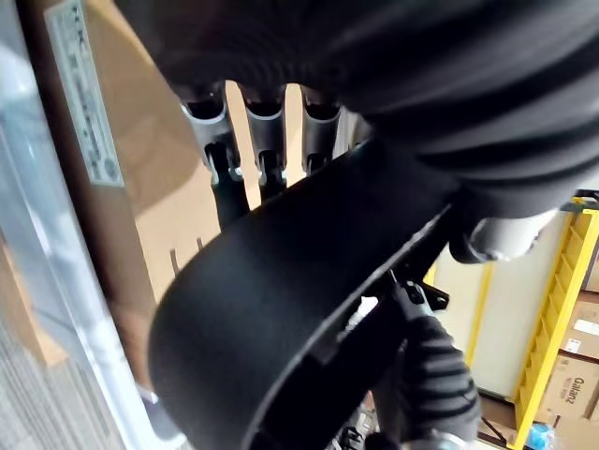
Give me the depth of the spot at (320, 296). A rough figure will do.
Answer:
about 0.07 m
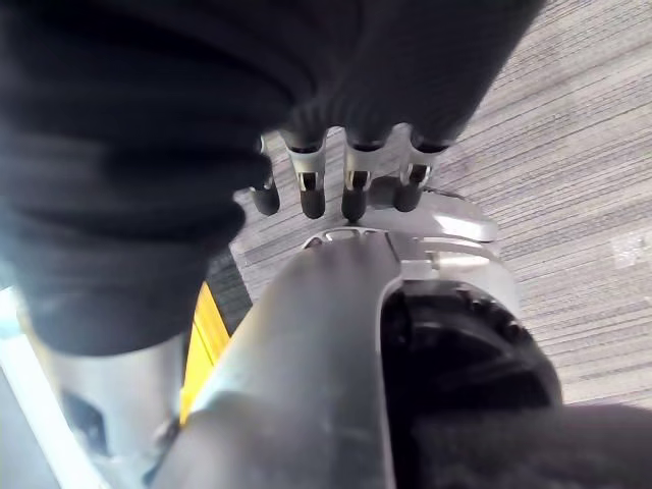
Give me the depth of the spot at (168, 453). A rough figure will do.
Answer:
about 0.07 m
